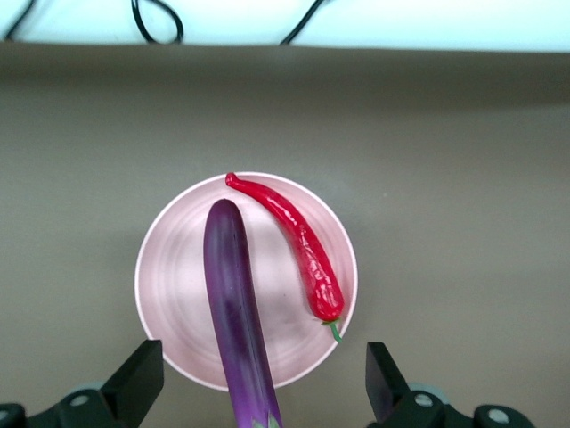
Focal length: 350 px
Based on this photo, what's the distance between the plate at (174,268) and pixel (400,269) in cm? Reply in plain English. 22 cm or so.
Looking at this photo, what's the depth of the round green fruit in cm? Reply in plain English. No round green fruit in view, so I can't say.
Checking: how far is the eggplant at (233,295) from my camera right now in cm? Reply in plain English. Looks like 28 cm.
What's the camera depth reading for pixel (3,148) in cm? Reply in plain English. Pixel (3,148) sits about 31 cm away.
